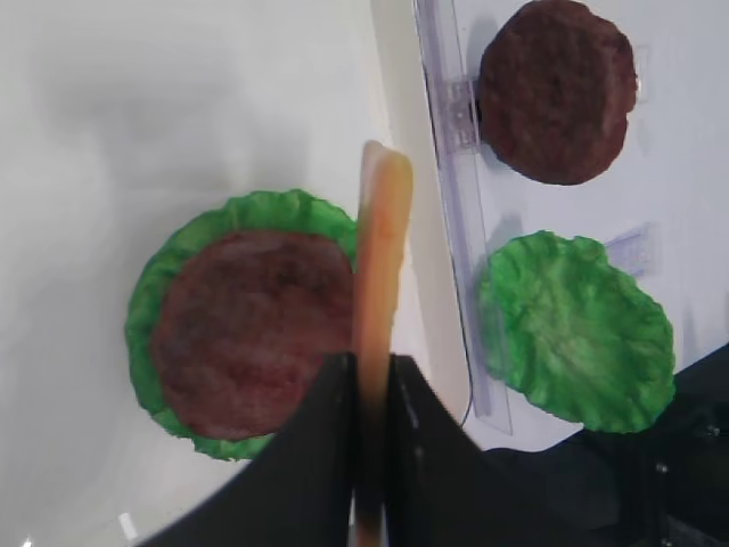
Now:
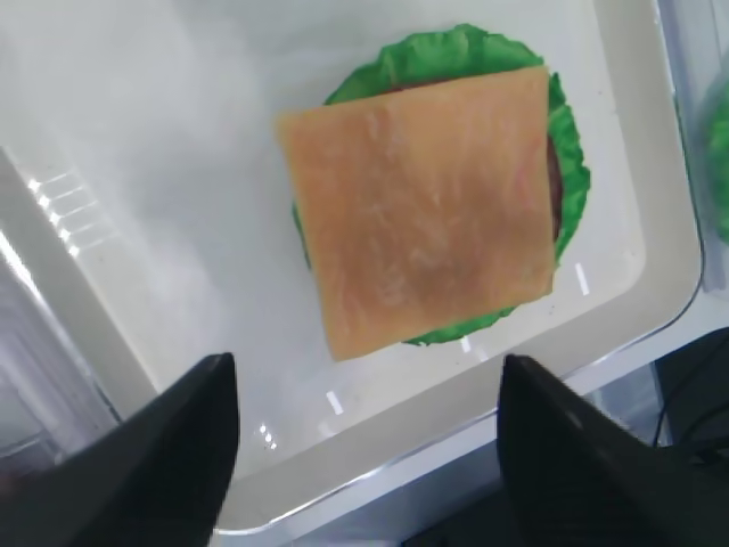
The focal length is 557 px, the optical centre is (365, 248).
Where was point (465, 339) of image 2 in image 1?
hidden
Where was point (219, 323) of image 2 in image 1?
[30, 432]
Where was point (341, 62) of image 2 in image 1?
[191, 201]
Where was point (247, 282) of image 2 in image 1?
[68, 391]
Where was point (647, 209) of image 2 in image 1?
[433, 344]
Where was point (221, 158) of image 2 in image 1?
[63, 272]
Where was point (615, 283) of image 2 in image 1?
hidden
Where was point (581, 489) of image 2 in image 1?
on the gripper
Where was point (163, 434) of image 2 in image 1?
on the gripper
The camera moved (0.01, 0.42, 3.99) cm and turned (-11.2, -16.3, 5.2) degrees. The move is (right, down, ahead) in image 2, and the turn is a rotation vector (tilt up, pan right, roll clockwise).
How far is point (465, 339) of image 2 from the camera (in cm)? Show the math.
Same point in image 1: hidden, so can't triangulate
Depth by eye ≈ 26.0 cm
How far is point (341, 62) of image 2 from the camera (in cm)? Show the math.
Same point in image 1: (191, 201)
Lens distortion: small
Without the rotation = (191, 201) rotated by (11.2, 16.3, -5.2) degrees = (344, 101)
Parallax in y = 101 − 62 = 39 px
Pixels from centre = 101 − 248 = -147 px
Depth = (focal length × move down − pixels from centre × move ahead) ÷ parallax = (557 × 0.42 − (-147) × 3.99) ÷ 39 = (233.94 − (-586.53)) ÷ 39 = 820.47 ÷ 39 = 21.0 cm
